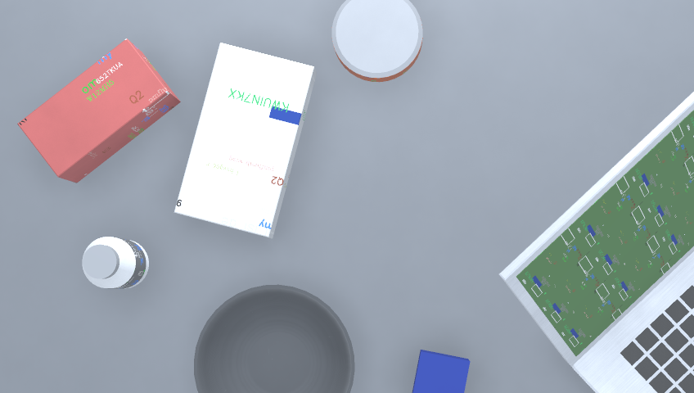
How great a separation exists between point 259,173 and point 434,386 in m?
0.25

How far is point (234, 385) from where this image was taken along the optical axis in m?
1.33

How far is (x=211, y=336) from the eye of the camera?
4.292 ft

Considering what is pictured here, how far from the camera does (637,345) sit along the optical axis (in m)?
1.31

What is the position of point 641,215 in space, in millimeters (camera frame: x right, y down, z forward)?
(251, 16, 1211)

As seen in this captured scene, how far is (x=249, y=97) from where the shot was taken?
131.6cm

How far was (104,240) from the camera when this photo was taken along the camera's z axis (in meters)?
1.27

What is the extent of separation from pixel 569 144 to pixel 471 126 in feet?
0.31

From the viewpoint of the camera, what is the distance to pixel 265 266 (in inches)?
52.95

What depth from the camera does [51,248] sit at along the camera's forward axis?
4.444 feet

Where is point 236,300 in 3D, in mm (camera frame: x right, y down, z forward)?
(-101, 95, 1299)

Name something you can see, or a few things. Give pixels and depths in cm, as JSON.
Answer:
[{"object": "bottle", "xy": [114, 263], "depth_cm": 123.9}]

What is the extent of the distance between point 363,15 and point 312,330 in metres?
0.30

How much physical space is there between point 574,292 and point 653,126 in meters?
0.21

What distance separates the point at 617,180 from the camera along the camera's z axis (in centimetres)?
115.0
